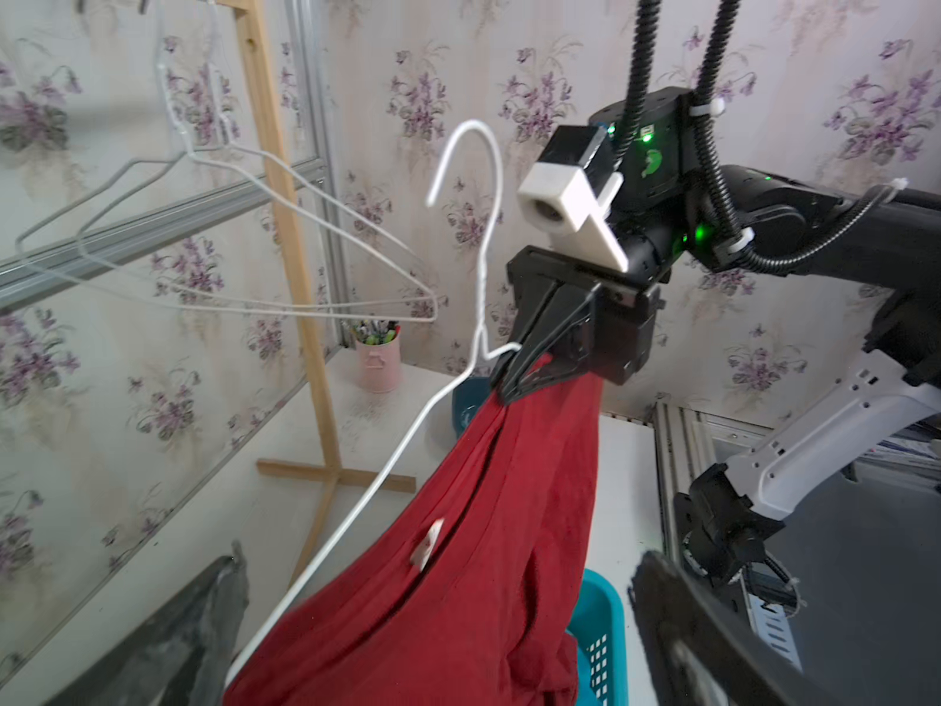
### What is the two-direction offset between the gripper axis and the teal basket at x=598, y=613? Use metres.
right: 0.171 m and down: 0.347 m

